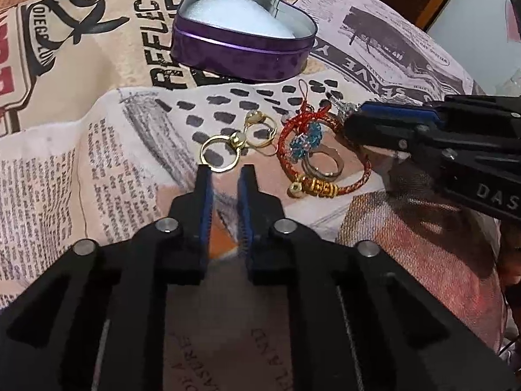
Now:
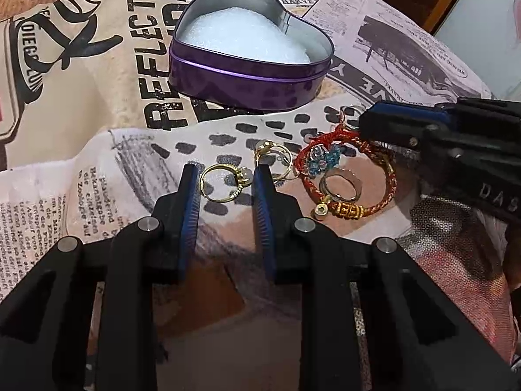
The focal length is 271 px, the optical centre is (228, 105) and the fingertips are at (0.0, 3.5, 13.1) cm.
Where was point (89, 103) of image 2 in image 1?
[98, 71]
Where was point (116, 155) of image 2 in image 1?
[123, 107]
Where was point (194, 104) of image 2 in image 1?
[193, 73]
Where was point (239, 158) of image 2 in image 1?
[233, 116]
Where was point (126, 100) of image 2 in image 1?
[133, 65]
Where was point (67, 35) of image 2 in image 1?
[75, 18]
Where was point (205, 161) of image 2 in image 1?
[204, 116]
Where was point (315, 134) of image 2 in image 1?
[300, 104]
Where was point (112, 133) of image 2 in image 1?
[120, 91]
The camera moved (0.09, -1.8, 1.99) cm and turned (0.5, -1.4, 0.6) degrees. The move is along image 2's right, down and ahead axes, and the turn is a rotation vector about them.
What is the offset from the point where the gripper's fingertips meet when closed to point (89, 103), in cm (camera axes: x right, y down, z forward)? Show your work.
Same point in image 1: (98, 71)
Lens distortion: too large to triangulate
Estimated depth ≈ 13.6 cm
Right of the camera ≈ -7.7 cm
Down from the camera ≈ -0.1 cm
From the fingertips = (right, down, depth) - fingertips = (-7.7, -0.1, 13.6) - (0.0, 3.5, 13.1) = (-7.7, -3.6, 0.5) cm
Would closing now pinch that exact spot? no
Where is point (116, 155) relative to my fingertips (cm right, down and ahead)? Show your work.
Same point in image 1: (123, 107)
Lens distortion: small
With the camera's turn undone = (123, 107) rotated by (-0.5, 1.4, -0.6) degrees = (131, 110)
Shift in y = 110 - 155 = -45 px
Pixels from centre = 110 - 105 = 5 px
Depth = (focal length · move down - pixels from centre · move ahead) / shift = (271 · (-1.8) - 5 · 1.99) / (-45) = (-487.8 - 9.95) / (-45) = -497.75 / (-45) = 11.1 cm
Right of the camera ≈ -4.9 cm
Down from the camera ≈ 2.2 cm
From the fingertips = (right, down, depth) - fingertips = (-4.9, 2.2, 11.1) - (0.0, 3.5, 13.1) = (-4.9, -1.3, -2.0) cm
Would closing now pinch that exact spot? maybe
